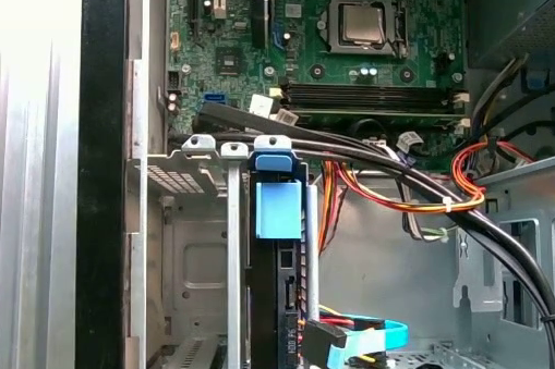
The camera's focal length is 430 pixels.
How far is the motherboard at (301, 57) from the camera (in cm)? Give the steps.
Physical span ≈ 24.4 cm
Opposite edges: (168, 57), (463, 57)
Span in pixels = 463 - 168 = 295 px
Distance = focal length × physical span / span in pixels = 430 × 24.4 / 295 = 35.6 cm
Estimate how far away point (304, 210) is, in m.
0.209
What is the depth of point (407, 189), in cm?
29.7
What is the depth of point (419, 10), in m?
0.358
